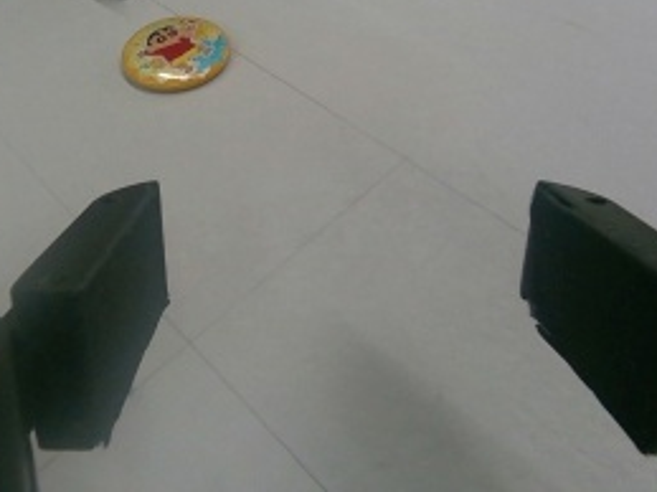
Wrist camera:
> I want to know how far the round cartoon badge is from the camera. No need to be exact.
Somewhere near 219 mm.
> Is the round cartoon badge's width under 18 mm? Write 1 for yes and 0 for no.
0
